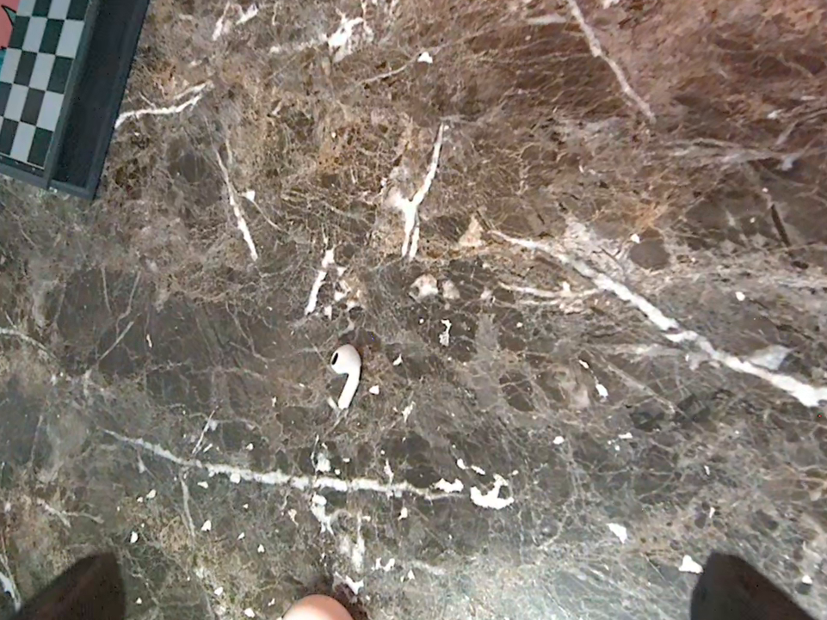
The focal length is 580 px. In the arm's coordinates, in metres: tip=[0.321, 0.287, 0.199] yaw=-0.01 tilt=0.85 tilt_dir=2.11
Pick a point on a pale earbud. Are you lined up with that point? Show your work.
Pale earbud: pixel (344, 361)
Where the gripper would land, going straight down: (616, 472)
Error right in the picture: about -0.137 m
Error up in the picture: about 0.049 m
Picture right, in the arm's axes = (cos(yaw), sin(yaw)) = (cos(-0.01), sin(-0.01)) = (1.000, -0.010)
Picture up, in the arm's axes = (-sin(yaw), cos(yaw)) = (0.010, 1.000)
Move = error right * picture right + error up * picture up = -0.137 * (1.000, -0.010) + 0.049 * (0.010, 1.000) = (-0.137, 0.050) m
New position = tip + move = (0.321, 0.287) + (-0.137, 0.050) = (0.184, 0.337) m
Length of the move = sqrt((-0.137)^2 + 0.050^2) = 0.146 m
Lined up (within 0.02 m)? 0.146 >= 0.02, so no
